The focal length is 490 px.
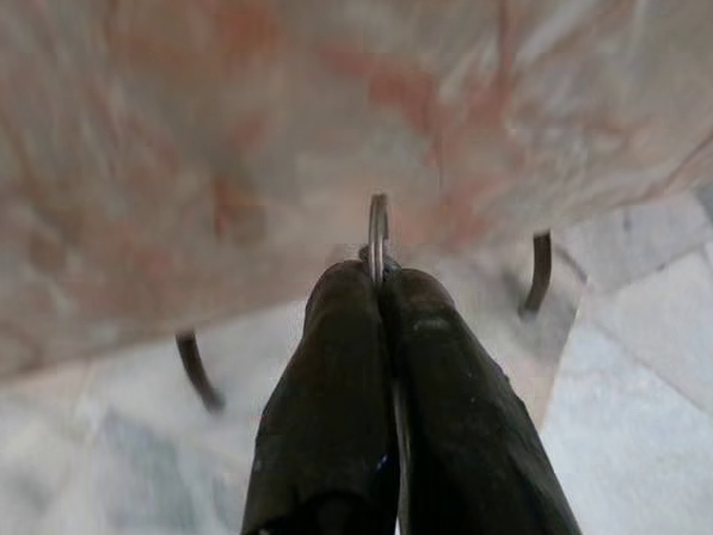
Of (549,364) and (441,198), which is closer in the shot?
(441,198)

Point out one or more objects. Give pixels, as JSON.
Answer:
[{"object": "metal key ring", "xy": [377, 228]}]

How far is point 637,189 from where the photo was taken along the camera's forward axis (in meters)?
0.459

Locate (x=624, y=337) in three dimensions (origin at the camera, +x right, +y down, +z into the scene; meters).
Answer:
(0.394, 0.103, 0.708)

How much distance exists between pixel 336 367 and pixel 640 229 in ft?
2.742

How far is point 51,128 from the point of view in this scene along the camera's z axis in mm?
170

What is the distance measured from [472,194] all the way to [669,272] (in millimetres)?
576

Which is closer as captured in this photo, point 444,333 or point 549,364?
point 444,333

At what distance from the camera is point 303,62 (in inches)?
6.87

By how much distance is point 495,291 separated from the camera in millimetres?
739

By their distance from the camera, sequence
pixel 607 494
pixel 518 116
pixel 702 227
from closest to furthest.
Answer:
pixel 518 116 < pixel 607 494 < pixel 702 227

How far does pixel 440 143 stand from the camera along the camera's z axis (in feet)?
0.839

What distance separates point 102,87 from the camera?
0.522 feet

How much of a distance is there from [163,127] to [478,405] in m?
0.169

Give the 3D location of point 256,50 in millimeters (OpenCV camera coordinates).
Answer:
(-35, -74, 164)

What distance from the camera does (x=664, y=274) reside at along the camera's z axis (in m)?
0.740

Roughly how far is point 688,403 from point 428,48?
2.364 feet

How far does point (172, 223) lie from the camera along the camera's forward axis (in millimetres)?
251
